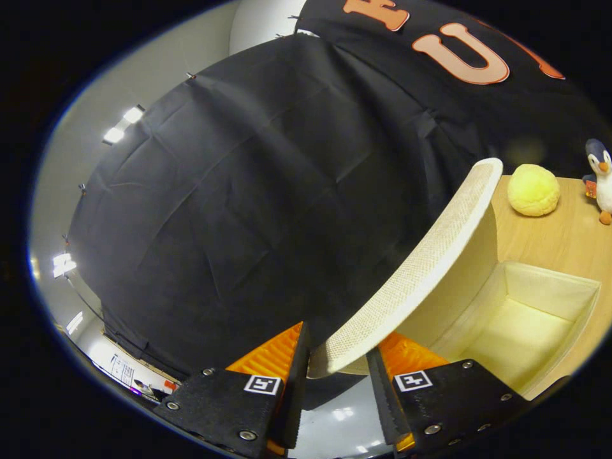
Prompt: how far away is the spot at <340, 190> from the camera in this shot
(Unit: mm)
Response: The spot at <340, 190> lies at roughly 755mm from the camera.

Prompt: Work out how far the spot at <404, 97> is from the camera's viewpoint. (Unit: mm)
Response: The spot at <404, 97> sits 659mm from the camera.

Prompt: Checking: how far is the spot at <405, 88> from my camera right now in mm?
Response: In this image, the depth of the spot at <405, 88> is roughly 644mm.

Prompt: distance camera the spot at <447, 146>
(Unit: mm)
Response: The spot at <447, 146> appears at a camera distance of 702mm.

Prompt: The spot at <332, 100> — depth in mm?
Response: Along the camera's viewing axis, the spot at <332, 100> is 680mm out.

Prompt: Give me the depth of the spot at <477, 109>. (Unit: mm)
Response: The distance between the lens and the spot at <477, 109> is 464mm.

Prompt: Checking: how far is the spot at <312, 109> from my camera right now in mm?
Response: The image puts the spot at <312, 109> at a depth of 681mm.

